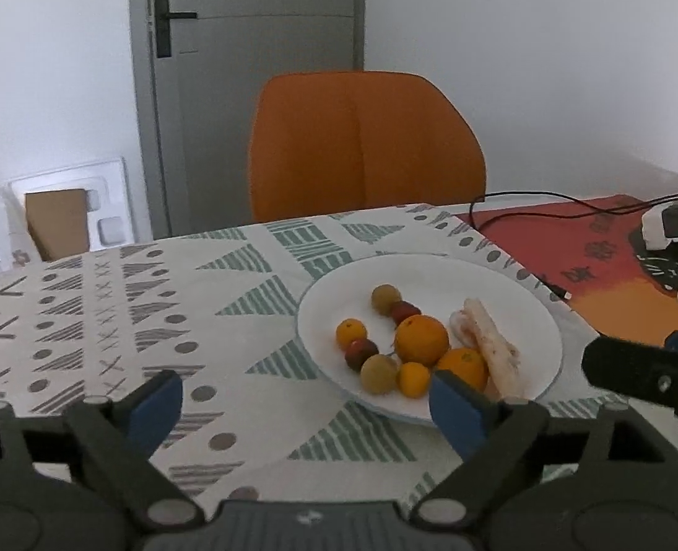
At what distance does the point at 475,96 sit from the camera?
47.42 inches

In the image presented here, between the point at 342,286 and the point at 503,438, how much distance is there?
31.9cm

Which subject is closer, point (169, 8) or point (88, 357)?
point (88, 357)

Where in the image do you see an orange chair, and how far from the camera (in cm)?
(366, 145), 86.6 cm

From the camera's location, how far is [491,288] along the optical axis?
1.324 feet

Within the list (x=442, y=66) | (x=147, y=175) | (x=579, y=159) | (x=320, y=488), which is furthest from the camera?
(x=147, y=175)

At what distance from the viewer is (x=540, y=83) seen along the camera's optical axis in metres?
0.977

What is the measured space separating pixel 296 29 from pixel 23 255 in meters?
1.302

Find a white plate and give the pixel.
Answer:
(530, 316)

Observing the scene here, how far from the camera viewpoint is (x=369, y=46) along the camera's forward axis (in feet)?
5.437

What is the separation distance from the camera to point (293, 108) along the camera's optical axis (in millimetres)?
770

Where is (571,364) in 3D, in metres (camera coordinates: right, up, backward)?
(0.198, -0.075, -0.352)

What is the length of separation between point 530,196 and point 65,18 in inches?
60.80

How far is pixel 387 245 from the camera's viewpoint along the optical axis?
0.526 meters

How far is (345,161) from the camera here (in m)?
0.844

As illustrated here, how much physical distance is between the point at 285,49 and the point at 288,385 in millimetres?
1569

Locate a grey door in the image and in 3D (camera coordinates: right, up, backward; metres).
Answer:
(251, 40), at (-0.311, 0.863, -1.520)

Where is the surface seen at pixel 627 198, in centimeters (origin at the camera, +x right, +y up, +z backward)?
(56.4, 14.7, -76.2)

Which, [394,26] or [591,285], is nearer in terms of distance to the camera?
[591,285]

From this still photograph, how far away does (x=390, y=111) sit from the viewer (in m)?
0.863
